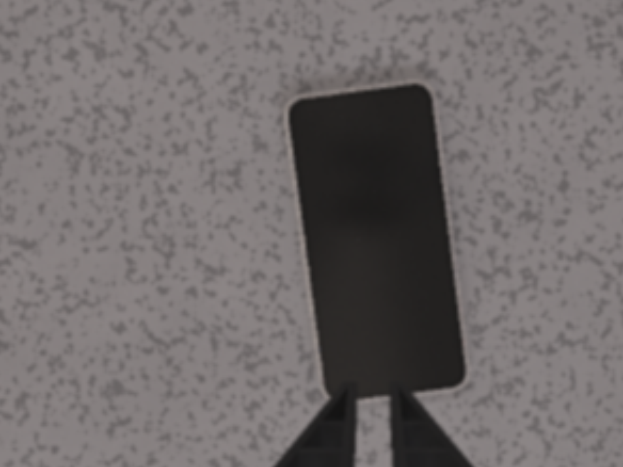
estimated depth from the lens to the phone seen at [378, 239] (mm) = 424
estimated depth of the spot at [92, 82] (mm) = 435
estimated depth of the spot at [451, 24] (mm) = 420
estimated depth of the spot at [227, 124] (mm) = 433
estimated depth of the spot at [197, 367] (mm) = 445
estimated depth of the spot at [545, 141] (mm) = 422
